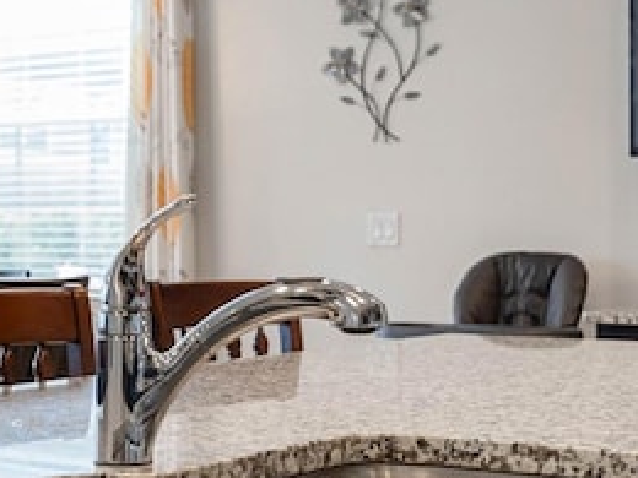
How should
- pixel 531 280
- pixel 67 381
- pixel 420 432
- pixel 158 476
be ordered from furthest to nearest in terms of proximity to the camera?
pixel 531 280
pixel 67 381
pixel 420 432
pixel 158 476

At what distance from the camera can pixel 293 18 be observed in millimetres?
5433

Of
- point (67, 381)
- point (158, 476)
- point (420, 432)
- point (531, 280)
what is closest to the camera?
point (158, 476)

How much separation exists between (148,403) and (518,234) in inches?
151

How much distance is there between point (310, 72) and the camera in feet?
17.7

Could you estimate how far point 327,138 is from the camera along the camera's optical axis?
17.6ft

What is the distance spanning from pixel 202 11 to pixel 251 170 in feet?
2.17

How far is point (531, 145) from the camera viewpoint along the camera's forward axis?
4.98 meters

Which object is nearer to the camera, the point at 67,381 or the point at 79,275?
the point at 67,381

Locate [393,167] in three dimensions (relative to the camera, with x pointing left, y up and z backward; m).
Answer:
(-0.26, 0.25, -5.24)

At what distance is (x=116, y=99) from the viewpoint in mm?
5857

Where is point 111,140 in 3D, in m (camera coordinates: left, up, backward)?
(0.84, 0.40, -5.88)

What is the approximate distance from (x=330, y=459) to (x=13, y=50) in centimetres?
502

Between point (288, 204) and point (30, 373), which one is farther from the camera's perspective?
point (288, 204)

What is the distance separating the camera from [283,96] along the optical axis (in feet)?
17.9

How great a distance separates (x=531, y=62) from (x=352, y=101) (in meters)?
0.69

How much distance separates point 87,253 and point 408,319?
4.79ft

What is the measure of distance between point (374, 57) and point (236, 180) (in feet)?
2.42

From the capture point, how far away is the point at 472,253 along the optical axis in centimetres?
509

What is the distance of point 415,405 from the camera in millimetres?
1663

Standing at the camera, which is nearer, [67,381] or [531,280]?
[67,381]

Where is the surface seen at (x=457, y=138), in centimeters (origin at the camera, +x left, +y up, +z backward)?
(-48, 35, -511)

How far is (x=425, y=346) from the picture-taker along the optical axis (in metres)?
2.37
